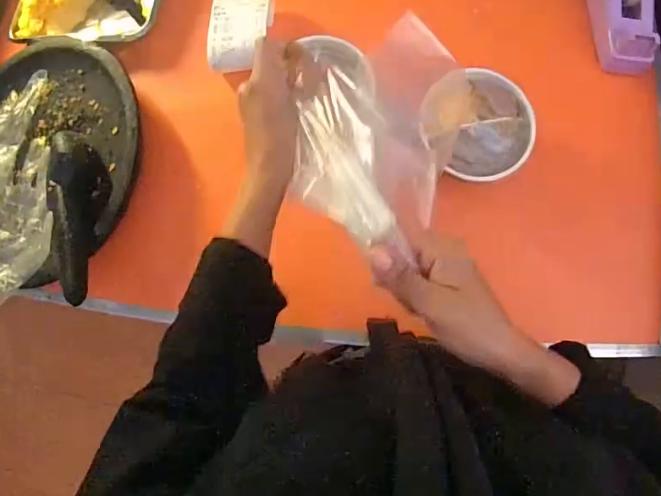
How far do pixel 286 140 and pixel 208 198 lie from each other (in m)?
0.279

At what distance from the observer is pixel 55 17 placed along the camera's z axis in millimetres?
654

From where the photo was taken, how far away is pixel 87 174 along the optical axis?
578mm

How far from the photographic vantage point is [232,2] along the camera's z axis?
24.14 inches

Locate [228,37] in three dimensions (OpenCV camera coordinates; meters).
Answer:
(-0.129, -0.262, 0.605)

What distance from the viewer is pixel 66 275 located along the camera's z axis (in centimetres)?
53.5

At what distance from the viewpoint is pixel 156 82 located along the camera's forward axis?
66.5cm

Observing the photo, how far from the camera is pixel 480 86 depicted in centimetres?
54.2

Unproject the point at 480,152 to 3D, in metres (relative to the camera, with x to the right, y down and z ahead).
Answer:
(0.162, -0.101, 0.538)

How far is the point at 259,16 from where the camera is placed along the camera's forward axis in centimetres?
60.7

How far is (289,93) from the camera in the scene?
0.395 metres

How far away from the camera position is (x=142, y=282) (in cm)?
62.7

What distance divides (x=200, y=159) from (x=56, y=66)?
27.2cm

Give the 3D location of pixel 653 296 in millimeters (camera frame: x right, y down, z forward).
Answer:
(396, 66, 550)

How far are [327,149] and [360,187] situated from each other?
45 mm

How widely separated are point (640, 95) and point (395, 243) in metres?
0.482
